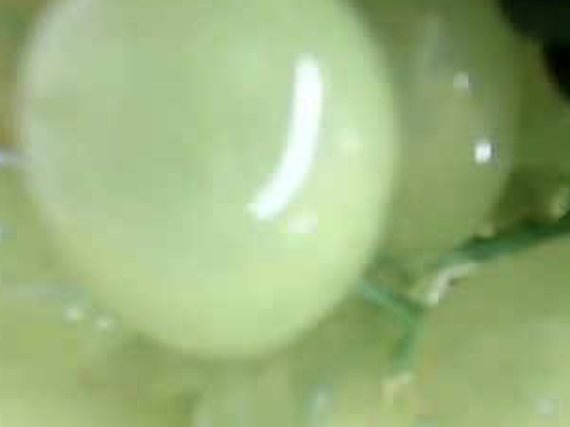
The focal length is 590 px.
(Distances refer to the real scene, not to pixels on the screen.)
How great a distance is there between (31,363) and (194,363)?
31 millimetres

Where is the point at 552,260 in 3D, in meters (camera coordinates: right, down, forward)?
(0.028, 0.005, 0.061)

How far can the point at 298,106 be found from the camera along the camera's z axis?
6.8cm

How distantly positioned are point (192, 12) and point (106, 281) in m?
0.033

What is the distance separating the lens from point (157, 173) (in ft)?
0.231

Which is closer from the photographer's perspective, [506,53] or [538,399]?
[538,399]

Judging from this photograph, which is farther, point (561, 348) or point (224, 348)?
point (224, 348)

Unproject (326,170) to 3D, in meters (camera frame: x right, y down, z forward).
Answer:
(0.005, -0.005, 0.069)

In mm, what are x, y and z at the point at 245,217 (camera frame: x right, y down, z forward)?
(-4, 1, 69)

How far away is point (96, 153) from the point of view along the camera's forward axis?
0.235 ft

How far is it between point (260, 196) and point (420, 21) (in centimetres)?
2.8

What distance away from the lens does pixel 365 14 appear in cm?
7.6

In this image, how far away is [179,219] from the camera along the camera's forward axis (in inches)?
2.76

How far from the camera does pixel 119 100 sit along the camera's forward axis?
0.069 meters

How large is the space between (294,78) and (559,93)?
0.115 feet

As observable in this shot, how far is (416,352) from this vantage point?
5.8cm

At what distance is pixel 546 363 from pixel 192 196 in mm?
42

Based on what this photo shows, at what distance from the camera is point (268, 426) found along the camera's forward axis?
2.44 inches

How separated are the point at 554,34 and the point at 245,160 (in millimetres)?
36

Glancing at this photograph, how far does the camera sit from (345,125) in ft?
0.228
